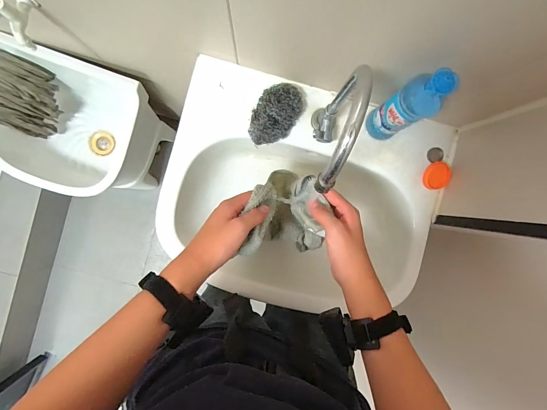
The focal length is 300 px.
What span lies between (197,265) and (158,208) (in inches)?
11.17

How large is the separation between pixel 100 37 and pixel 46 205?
30.83 inches

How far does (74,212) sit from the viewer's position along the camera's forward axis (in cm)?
136.2

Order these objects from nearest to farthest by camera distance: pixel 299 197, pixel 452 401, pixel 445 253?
pixel 299 197, pixel 452 401, pixel 445 253

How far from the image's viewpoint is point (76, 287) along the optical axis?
1.423 metres

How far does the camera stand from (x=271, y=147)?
0.727 m

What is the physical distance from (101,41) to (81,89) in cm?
36.6

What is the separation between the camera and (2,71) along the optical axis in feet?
2.719

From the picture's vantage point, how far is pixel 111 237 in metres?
1.479

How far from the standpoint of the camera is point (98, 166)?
1.105 metres

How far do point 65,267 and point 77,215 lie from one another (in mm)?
249

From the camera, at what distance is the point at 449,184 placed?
63.0 centimetres

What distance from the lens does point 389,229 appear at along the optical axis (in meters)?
0.660

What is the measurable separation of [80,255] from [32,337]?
1.255 feet

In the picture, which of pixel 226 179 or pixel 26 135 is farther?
pixel 26 135

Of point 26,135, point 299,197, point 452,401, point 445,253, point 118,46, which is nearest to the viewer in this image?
point 299,197

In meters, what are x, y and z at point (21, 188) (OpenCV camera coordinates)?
(-0.967, -0.063, 1.145)

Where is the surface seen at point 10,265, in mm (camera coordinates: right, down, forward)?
(-1023, 234, 1162)

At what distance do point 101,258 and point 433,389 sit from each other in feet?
5.043

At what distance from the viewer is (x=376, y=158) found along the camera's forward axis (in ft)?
2.043

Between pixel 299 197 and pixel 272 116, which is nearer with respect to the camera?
pixel 299 197

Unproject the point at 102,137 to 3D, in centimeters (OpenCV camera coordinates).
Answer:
(-63.3, -25.1, 110.8)

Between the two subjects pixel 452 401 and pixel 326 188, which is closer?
pixel 326 188
